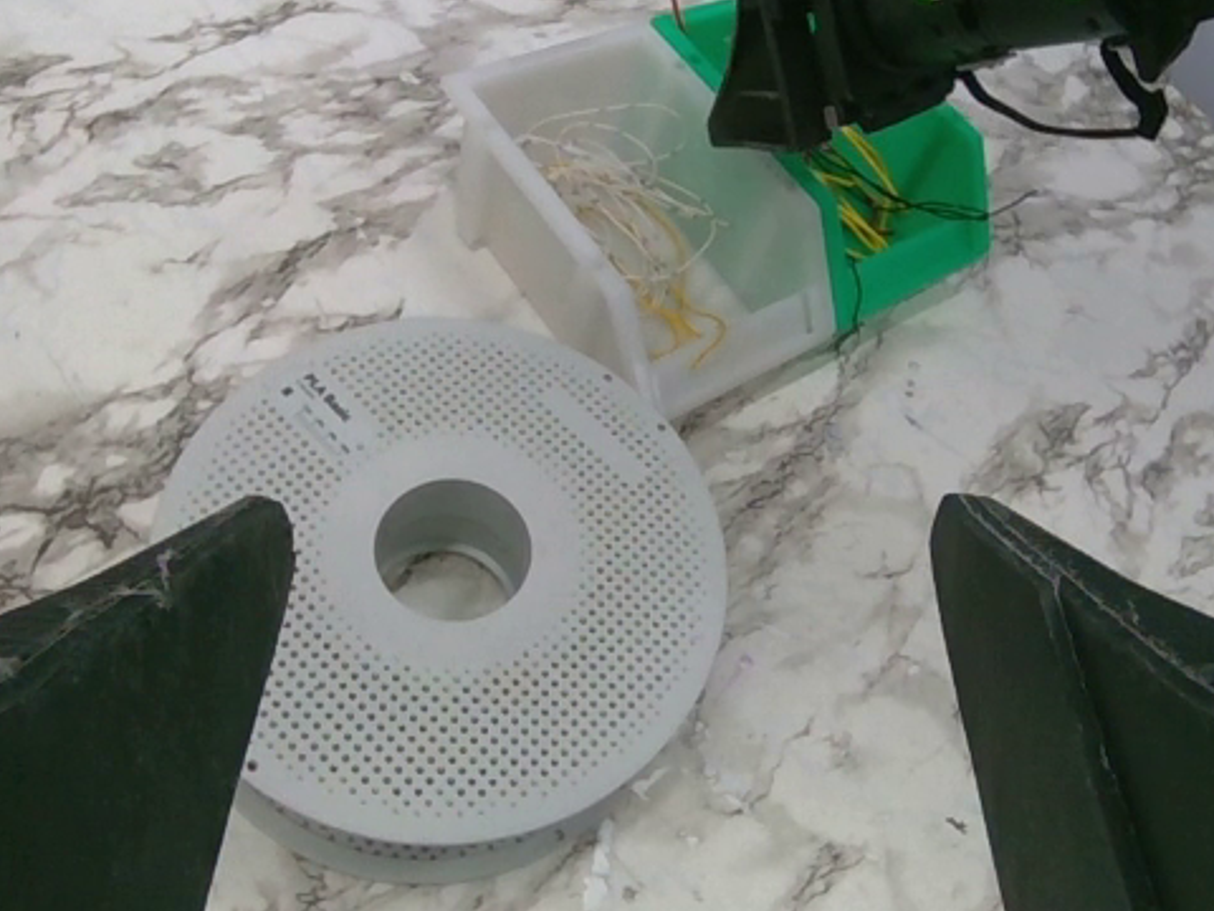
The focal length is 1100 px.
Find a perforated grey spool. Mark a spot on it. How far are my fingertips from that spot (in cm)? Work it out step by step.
Where the fingertips would meet: at (616, 521), depth ≈ 14.9 cm
Perforated grey spool: at (347, 674), depth ≈ 35.1 cm
Ahead = object depth − fingertip depth = 35.1 − 14.9 = 20.2 cm
Right of the fingertips ≈ -9.6 cm
Down from the fingertips ≈ 7.5 cm
Straight-line distance = √(ahead² + right² + down²) = √(20.2² + (-9.6)² + 7.5²) = 23.6 cm
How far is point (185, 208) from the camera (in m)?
0.520
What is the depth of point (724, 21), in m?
0.578
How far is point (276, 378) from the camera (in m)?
0.404
